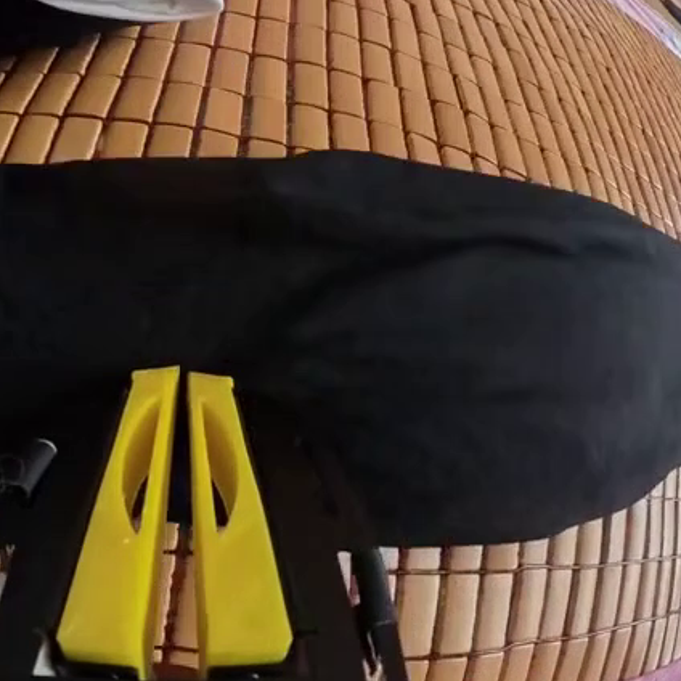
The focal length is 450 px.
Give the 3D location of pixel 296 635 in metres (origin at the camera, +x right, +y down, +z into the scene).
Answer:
(-0.004, 0.045, 0.061)

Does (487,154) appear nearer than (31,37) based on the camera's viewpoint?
No

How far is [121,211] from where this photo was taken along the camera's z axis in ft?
0.629

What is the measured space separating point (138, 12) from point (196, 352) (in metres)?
0.168

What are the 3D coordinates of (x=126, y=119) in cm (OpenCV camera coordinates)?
(-11.1, -12.7, 21.7)

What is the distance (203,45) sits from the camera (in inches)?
10.18

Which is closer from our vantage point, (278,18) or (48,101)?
(48,101)

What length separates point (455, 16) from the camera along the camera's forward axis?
1.225 feet

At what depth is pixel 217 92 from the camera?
0.246 m

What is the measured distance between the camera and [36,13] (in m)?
0.152

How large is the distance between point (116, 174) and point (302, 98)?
133 mm

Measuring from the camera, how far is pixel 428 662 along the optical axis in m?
0.196

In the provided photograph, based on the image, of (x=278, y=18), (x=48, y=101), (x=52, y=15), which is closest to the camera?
(x=52, y=15)

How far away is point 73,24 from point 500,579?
0.371m

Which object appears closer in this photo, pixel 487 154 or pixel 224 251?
pixel 224 251

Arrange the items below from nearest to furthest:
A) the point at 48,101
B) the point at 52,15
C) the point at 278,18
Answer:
1. the point at 52,15
2. the point at 48,101
3. the point at 278,18

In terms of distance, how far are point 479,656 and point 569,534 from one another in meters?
0.088

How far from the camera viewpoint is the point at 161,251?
0.193 meters

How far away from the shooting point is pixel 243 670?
0.181 ft

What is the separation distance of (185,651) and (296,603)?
137 millimetres

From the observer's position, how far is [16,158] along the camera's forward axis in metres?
0.187

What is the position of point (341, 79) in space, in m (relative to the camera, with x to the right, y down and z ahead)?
(0.011, -0.174, 0.285)

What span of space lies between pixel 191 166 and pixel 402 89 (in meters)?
0.177
